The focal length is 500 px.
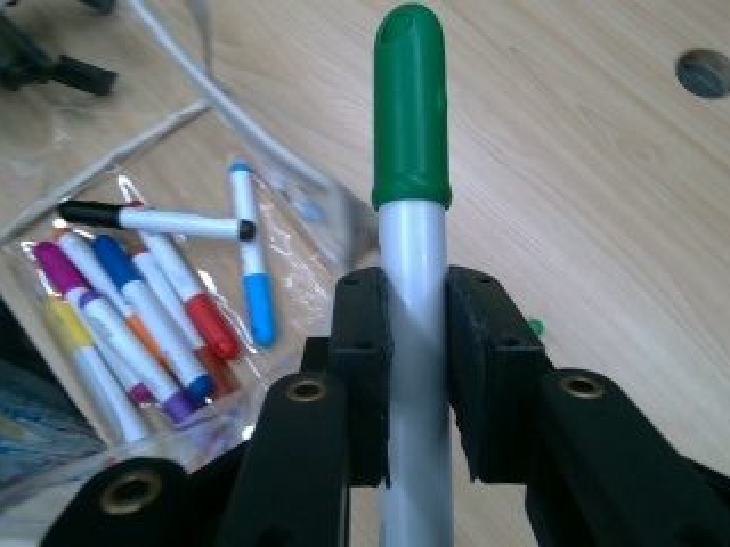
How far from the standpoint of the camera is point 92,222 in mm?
334

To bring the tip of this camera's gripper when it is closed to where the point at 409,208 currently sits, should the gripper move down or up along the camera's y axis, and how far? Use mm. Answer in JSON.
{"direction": "up", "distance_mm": 20}

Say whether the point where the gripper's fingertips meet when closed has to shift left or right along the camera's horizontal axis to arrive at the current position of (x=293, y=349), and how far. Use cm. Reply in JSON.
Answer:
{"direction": "left", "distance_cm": 5.7}

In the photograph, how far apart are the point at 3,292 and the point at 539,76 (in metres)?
0.427

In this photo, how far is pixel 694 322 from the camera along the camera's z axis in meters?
0.328

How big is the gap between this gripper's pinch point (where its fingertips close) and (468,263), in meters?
0.241

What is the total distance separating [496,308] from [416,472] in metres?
0.034

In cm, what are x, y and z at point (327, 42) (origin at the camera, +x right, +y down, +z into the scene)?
(-3.1, -19.1, 40.8)

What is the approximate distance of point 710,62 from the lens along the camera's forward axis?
0.399 meters

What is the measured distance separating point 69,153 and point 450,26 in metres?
0.319

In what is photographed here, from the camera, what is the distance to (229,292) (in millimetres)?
340

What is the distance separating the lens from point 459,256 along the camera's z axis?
0.346m

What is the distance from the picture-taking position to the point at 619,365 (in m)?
0.320

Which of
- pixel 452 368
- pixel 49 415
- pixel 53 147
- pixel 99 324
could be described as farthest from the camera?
pixel 53 147

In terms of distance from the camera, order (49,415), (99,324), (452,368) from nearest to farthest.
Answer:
(452,368) < (99,324) < (49,415)

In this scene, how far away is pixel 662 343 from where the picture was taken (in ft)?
1.063

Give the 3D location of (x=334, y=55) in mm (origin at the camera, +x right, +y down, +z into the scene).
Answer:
(-25, -177, 403)

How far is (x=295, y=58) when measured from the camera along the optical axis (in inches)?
15.87

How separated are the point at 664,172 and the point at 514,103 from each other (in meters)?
0.123

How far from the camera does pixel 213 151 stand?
376mm

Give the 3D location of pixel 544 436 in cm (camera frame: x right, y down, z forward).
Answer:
(2.4, 2.2, 6.7)

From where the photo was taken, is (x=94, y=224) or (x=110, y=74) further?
(x=110, y=74)

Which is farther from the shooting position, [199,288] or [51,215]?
[51,215]

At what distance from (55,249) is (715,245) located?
1.504ft

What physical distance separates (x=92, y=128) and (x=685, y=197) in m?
0.450

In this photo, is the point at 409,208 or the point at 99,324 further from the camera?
the point at 99,324

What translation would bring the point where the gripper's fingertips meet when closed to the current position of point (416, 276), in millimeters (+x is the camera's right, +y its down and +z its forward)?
(0, -6, -14)
